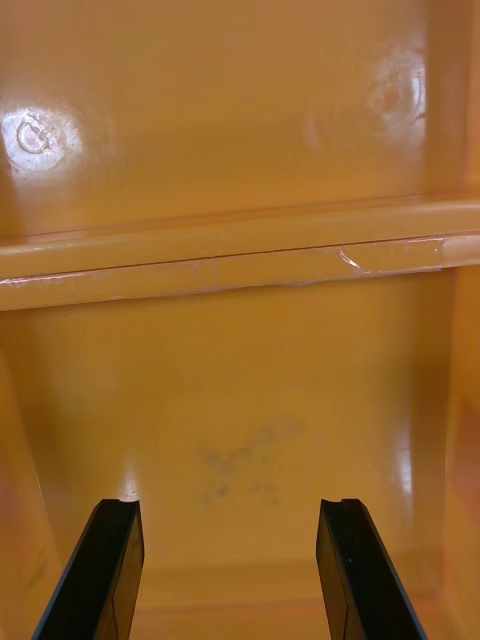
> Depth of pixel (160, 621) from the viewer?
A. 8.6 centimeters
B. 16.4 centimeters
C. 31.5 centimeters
C. 31.5 centimeters
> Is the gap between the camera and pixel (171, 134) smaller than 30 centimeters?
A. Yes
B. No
A. Yes
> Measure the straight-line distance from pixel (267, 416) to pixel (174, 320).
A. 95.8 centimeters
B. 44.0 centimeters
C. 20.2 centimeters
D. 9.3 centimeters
D. 9.3 centimeters
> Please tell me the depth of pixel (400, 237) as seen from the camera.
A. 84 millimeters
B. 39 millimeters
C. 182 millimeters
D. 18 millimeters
C. 182 millimeters
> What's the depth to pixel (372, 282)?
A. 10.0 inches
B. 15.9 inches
A. 10.0 inches
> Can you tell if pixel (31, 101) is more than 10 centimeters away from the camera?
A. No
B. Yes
B. Yes
